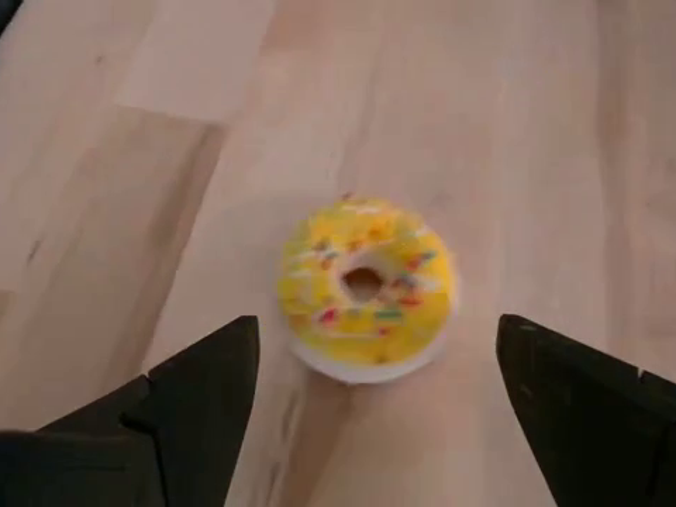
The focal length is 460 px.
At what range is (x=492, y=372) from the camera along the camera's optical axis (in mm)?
129

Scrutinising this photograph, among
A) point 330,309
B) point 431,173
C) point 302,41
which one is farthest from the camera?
point 302,41

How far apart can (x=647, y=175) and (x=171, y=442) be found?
168mm

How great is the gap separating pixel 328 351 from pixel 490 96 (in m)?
0.114

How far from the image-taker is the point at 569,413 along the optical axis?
0.257 feet

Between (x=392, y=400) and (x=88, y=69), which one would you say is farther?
(x=88, y=69)

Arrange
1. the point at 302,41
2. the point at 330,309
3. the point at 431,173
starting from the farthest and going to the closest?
the point at 302,41 > the point at 431,173 > the point at 330,309

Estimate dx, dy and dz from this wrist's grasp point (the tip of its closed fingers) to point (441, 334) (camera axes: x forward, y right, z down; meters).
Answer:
(0.008, 0.016, 0.002)

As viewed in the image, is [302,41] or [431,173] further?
[302,41]

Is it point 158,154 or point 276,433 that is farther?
point 158,154

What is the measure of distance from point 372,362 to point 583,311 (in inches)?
2.75

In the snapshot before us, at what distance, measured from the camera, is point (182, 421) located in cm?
6.6

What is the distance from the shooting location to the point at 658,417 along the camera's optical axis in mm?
60

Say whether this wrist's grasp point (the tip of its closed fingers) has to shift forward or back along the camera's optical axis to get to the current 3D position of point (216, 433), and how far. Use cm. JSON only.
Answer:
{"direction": "back", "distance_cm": 3.0}

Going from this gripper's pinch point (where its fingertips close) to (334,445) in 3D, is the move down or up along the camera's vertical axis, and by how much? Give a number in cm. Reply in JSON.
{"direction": "down", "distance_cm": 3.2}

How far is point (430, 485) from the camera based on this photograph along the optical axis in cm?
11.8

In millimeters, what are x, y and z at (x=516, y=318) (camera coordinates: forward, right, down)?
(102, 40, 15)

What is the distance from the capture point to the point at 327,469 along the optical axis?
0.392 ft

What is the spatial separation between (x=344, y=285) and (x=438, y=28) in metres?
0.120

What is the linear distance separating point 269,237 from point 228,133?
0.043 metres

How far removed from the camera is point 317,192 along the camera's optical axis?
15.2 centimetres

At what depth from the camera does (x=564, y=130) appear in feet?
0.535

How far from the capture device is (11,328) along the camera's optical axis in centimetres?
13.6

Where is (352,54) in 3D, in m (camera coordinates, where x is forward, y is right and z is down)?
(0.174, 0.006, -0.076)

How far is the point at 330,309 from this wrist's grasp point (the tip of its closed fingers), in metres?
0.015

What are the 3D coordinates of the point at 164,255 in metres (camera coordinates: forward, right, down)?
(0.145, -0.055, 0.001)

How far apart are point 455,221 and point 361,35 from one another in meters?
0.086
